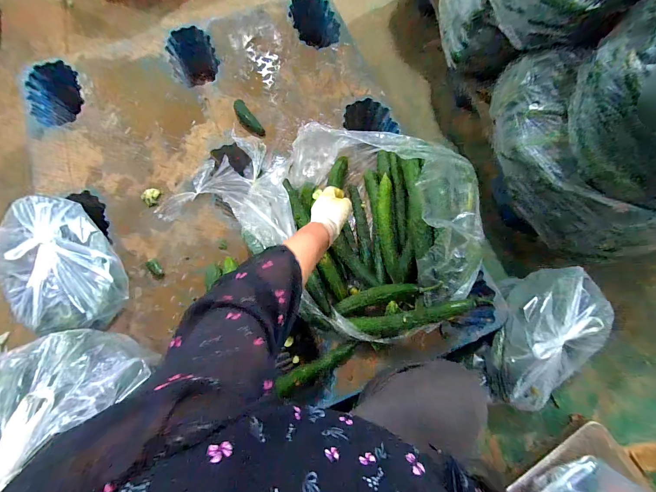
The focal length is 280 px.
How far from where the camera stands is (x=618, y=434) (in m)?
0.775

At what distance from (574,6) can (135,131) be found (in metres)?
1.043

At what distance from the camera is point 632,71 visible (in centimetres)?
44.6

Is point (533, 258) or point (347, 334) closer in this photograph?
point (347, 334)

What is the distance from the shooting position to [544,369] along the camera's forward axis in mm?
604

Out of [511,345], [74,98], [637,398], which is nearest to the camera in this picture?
[511,345]

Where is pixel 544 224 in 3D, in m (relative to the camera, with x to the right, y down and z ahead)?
(0.521, -0.051, 0.675)

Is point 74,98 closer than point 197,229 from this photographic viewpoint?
No

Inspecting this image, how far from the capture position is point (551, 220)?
2.166ft

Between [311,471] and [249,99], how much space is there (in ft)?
2.956

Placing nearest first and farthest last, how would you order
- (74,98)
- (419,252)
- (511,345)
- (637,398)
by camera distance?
(419,252), (511,345), (637,398), (74,98)

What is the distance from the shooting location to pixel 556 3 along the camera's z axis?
53.0 cm

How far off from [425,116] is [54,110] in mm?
1171

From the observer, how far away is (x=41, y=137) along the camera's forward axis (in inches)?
31.00

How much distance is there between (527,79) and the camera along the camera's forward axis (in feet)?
2.082

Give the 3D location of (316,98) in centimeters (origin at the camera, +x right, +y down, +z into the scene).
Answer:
(-3.5, -44.5, 84.7)

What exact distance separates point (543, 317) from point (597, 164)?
33.0 centimetres

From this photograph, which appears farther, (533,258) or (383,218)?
(533,258)

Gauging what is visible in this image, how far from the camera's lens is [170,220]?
72.2 centimetres

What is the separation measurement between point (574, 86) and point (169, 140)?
0.969 metres

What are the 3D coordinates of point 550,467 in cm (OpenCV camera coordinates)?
(49.9, 49.7, 63.0)

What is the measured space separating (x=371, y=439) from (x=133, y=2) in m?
1.647

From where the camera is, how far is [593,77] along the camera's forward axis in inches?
19.76
